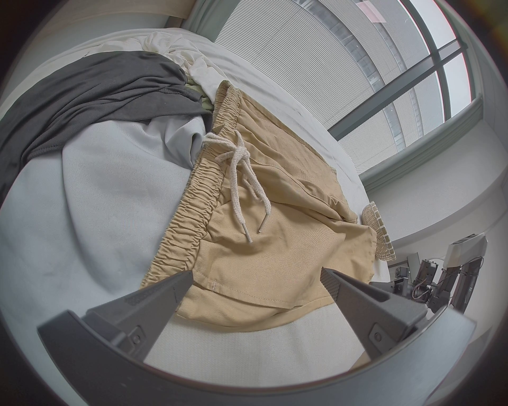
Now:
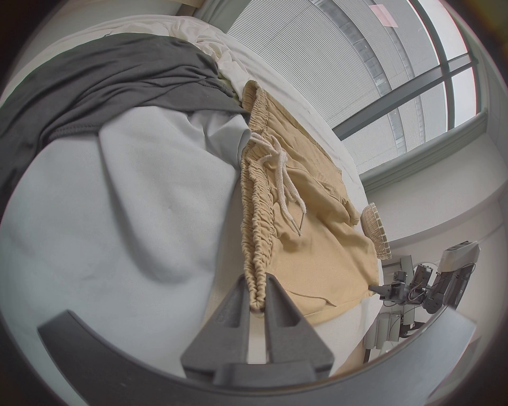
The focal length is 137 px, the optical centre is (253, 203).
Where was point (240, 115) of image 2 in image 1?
[199, 116]
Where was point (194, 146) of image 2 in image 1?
[145, 154]
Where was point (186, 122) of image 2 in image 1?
[140, 131]
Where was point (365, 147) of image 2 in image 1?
[363, 146]
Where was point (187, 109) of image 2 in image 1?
[142, 118]
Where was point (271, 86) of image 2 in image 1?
[256, 89]
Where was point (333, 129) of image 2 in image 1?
[329, 130]
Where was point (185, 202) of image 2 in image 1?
[130, 210]
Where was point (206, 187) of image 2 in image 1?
[154, 194]
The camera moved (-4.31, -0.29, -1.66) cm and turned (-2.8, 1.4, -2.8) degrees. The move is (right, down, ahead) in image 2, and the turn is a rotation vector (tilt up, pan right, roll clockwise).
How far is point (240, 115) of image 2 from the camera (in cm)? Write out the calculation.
Same point in image 1: (199, 116)
Lens distortion: too large to triangulate
Estimated depth ≈ 13.8 cm
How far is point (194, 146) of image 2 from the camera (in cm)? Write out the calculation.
Same point in image 1: (145, 154)
Lens distortion: too large to triangulate
Estimated depth ≈ 10.7 cm
